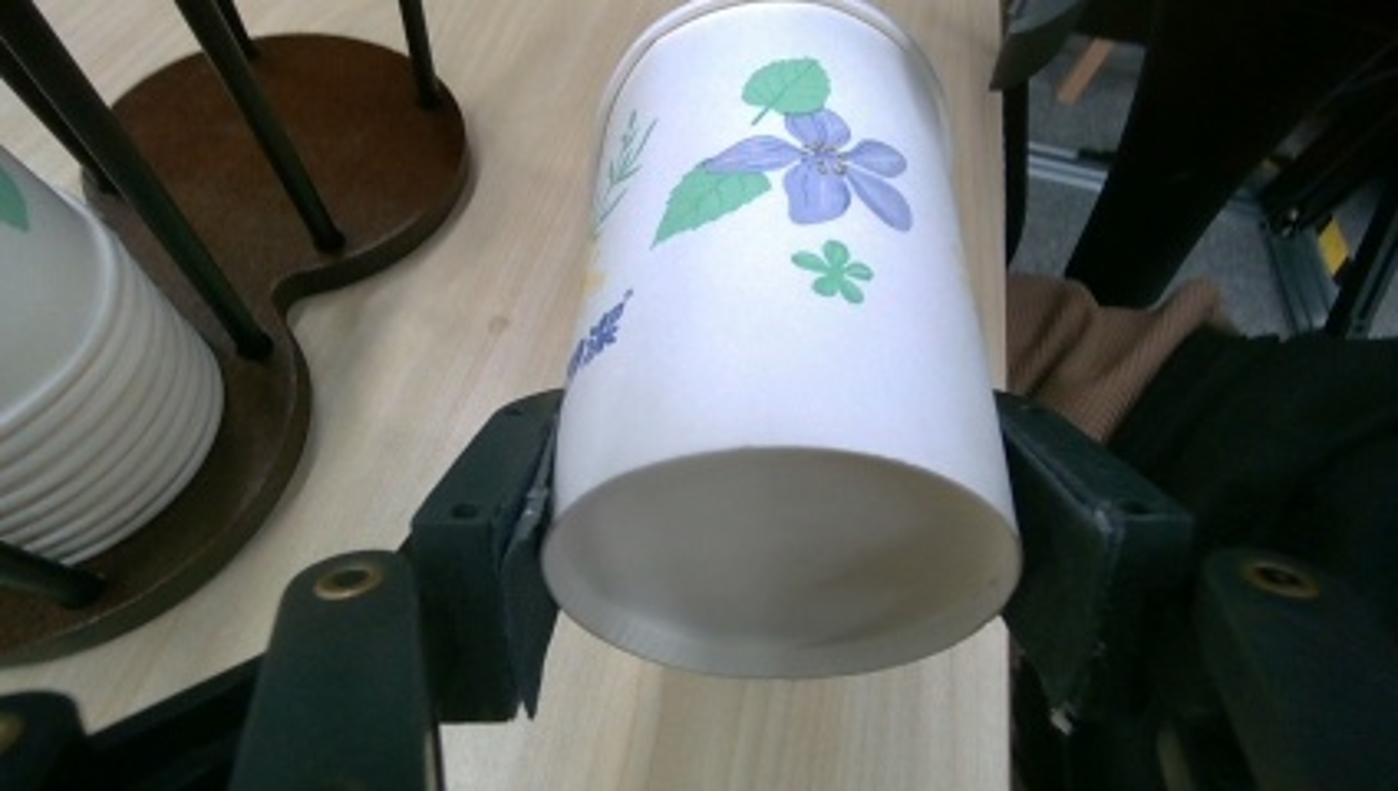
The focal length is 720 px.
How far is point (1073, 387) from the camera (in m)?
0.274
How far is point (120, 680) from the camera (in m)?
0.150
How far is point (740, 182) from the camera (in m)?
0.073
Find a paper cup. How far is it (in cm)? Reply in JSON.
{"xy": [783, 538], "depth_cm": 6.7}
